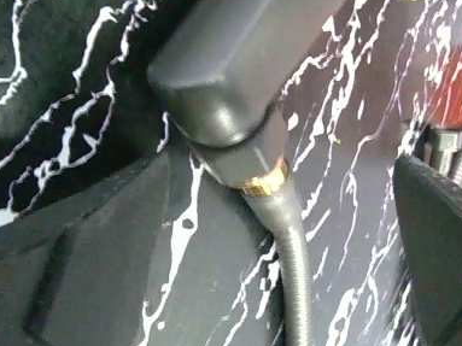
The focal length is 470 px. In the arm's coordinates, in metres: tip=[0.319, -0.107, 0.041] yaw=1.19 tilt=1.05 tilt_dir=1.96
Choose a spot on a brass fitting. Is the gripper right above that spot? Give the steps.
Brass fitting: at (265, 185)
Going straight down, the gripper lands at: (277, 164)
Gap right in the picture ≈ 0.007 m, ignoring height (the point only appears left of the landing spot because of the viewpoint)
Gap up in the picture ≈ -0.011 m
Picture right, in the arm's axes = (cos(yaw), sin(yaw)) = (cos(1.19), sin(1.19)) = (0.372, 0.928)
Picture up, in the arm's axes = (-sin(yaw), cos(yaw)) = (-0.928, 0.372)
Move = gap right × picture right + gap up × picture up = 0.007 × (0.372, 0.928) + (-0.011) × (-0.928, 0.372) = (0.013, 0.002) m
Target = tip + move = (0.319, -0.107) + (0.013, 0.002) = (0.332, -0.105) m
Length of the move = √(0.013² + 0.002²) = 0.013 m
Lined up (within 0.02 m)? 0.013 < 0.02, so yes
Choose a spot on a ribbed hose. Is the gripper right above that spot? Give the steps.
Ribbed hose: at (279, 211)
Going straight down, the gripper lands at: (277, 164)
Gap right in the picture ≈ 0.021 m
Gap up in the picture ≈ -0.028 m
Picture right, in the arm's axes = (cos(yaw), sin(yaw)) = (cos(1.19), sin(1.19)) = (0.372, 0.928)
Picture up, in the arm's axes = (-sin(yaw), cos(yaw)) = (-0.928, 0.372)
Move = gap right × picture right + gap up × picture up = 0.021 × (0.372, 0.928) + (-0.028) × (-0.928, 0.372) = (0.034, 0.009) m
Target = tip + move = (0.319, -0.107) + (0.034, 0.009) = (0.353, -0.098) m
Length of the move = √(0.034² + 0.009²) = 0.035 m
Lined up (within 0.02 m)? 0.035 ≥ 0.02, so no
